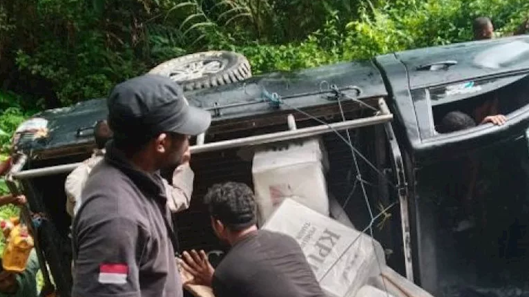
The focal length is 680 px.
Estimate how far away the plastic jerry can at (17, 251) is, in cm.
468.4
